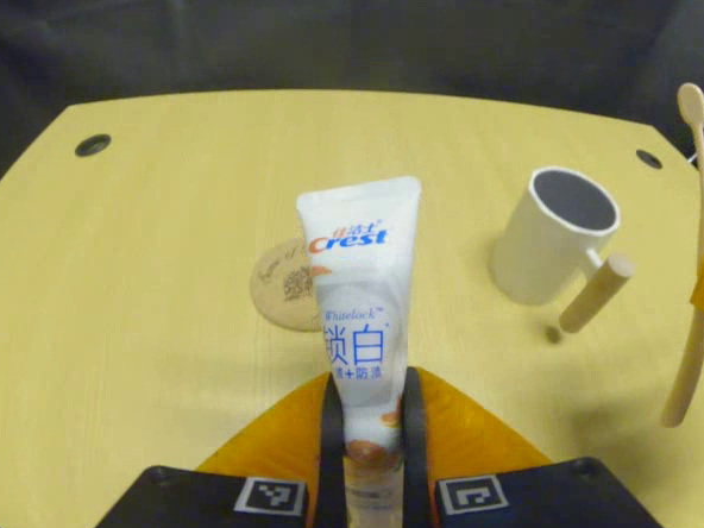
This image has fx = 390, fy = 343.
Comparing the point at (x=498, y=262) with the point at (x=344, y=293), the object at greater depth is the point at (x=498, y=262).
Comparing the point at (x=519, y=460) with the point at (x=439, y=107), the object at greater depth is the point at (x=439, y=107).
Comparing the point at (x=110, y=49) with the point at (x=629, y=253), the object at greater depth is the point at (x=110, y=49).
The photo places the point at (x=407, y=101) at a depth of 58.1 cm.
The distance from the point at (x=110, y=49) to the point at (x=519, y=460) is 94.2 cm.
The actual distance between the point at (x=498, y=262) and the point at (x=407, y=101) is close to 40.4 cm.
